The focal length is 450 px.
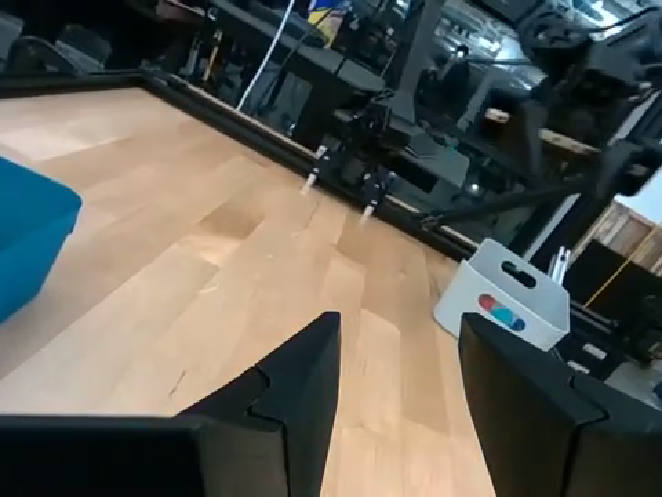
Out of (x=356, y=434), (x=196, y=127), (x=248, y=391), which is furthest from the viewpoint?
(x=196, y=127)

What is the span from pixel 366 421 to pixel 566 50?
1.494 feet

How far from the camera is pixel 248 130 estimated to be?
77.3 cm

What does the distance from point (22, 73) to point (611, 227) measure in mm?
3745

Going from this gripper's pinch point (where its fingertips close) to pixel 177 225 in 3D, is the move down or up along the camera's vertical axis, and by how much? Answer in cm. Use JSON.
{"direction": "up", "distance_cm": 4.2}

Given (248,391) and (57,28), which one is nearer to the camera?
(248,391)

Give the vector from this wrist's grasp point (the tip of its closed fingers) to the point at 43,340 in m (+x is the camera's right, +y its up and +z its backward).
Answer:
(-0.184, -0.033, -0.158)

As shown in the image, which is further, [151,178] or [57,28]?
[57,28]

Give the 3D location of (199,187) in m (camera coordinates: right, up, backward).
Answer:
(-0.154, 0.072, -0.535)

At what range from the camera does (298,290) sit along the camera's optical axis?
0.444 meters

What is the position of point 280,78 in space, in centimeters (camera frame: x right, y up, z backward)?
(-12.3, 42.2, -111.8)

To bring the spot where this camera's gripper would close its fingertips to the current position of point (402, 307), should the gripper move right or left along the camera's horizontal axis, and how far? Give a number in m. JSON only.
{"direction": "right", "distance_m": 0.067}

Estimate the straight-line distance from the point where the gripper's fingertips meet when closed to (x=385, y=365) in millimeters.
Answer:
313

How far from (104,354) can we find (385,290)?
0.330 meters

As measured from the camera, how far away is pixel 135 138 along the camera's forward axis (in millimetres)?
560

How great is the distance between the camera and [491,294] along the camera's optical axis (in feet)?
1.620

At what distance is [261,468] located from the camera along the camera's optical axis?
0.161 ft

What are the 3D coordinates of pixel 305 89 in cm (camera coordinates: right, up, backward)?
(-6.3, 40.2, -113.5)

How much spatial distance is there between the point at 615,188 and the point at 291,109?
2.847 feet

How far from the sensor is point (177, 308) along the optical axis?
34.3 cm

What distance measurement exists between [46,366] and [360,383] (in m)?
0.220

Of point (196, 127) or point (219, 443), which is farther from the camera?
point (196, 127)

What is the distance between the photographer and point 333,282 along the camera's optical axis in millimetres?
491

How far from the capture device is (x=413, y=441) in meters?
0.339

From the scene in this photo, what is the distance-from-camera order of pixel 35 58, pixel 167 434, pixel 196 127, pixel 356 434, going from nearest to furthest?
pixel 167 434 < pixel 356 434 < pixel 35 58 < pixel 196 127

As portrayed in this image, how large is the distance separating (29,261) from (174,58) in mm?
2236

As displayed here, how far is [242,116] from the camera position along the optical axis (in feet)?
2.647
